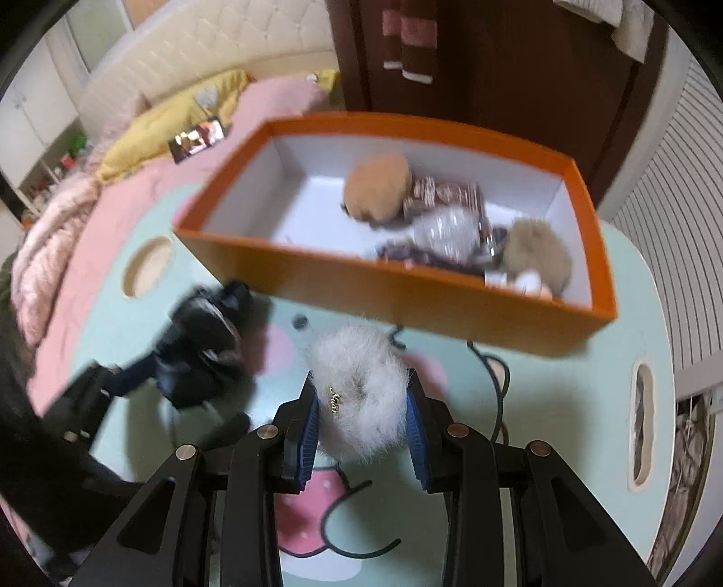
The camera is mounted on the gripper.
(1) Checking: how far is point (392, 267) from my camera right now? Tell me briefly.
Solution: Somewhere near 11.9 centimetres.
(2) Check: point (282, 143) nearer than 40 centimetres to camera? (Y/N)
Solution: Y.
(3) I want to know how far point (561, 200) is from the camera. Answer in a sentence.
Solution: The camera is 17.1 centimetres from point (561, 200).
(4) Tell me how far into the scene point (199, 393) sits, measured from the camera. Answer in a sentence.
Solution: It's roughly 13.6 centimetres from the lens.
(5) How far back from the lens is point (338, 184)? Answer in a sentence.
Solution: That's 24.5 centimetres.
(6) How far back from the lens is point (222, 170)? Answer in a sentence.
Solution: That's 16.7 centimetres.
